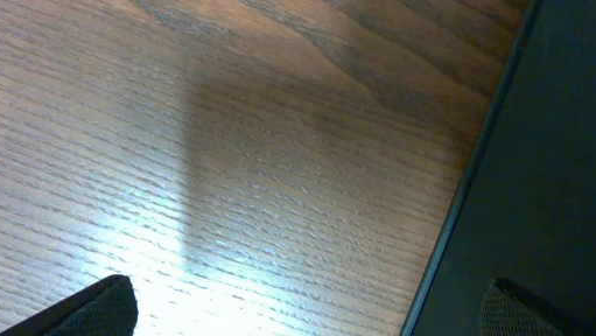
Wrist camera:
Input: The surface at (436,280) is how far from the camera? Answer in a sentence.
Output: Relative to the camera, the surface at (436,280) sits at a depth of 14.7 cm.
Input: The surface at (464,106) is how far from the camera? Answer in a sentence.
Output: Relative to the camera, the surface at (464,106) sits at a depth of 14.5 cm.
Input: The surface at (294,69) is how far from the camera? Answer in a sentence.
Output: Relative to the camera, the surface at (294,69) sits at a depth of 13.8 cm.
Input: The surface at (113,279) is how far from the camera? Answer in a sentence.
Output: Relative to the camera, the surface at (113,279) sits at a depth of 9.2 cm.
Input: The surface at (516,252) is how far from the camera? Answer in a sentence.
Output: Relative to the camera, the surface at (516,252) sits at a depth of 11.1 cm.
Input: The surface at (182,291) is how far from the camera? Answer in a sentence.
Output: Relative to the camera, the surface at (182,291) sits at a depth of 14.5 cm.
